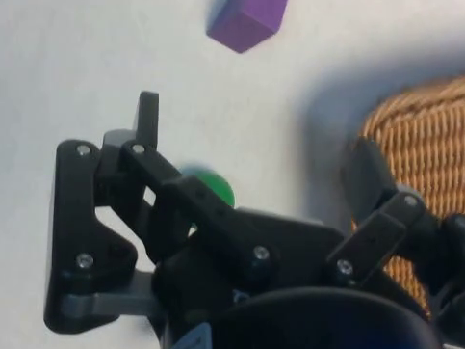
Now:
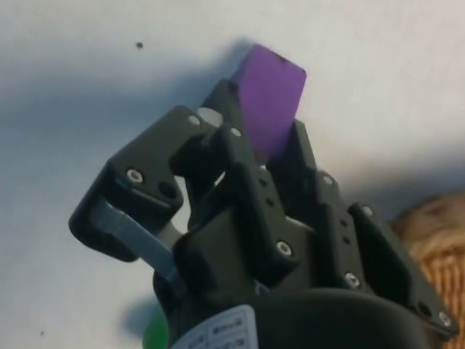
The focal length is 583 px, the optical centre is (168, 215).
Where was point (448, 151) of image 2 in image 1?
[412, 48]
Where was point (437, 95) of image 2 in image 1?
out of view
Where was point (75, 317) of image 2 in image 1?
hidden
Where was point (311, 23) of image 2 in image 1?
out of view
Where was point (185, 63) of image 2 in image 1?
out of view
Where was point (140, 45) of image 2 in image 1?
out of view
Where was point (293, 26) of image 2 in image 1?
out of view
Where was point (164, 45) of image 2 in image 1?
out of view
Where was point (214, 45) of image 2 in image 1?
out of view
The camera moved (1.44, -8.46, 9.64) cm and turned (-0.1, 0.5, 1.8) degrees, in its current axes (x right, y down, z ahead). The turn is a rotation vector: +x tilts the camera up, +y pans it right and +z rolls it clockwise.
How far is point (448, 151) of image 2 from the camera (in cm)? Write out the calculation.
Match in image 1: (412, 48)
Lens distortion: small
Corrected for the turn = (412, 48) rotated by (0.1, -0.5, -1.8) degrees = (401, 40)
Disparity in y = 40 - 151 = -111 px
Pixels from centre = 40 - 215 = -175 px
Depth = (focal length * move down - pixels from centre * move ahead) / disparity = (583 * (-8.46) - (-175) * 9.64) / (-111) = (-4932.18 - (-1687)) / (-111) = -3245.18 / (-111) = 29.2 cm
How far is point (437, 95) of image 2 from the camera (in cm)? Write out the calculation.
Match in image 1: out of view, so can't triangulate
Depth ≈ 27.4 cm
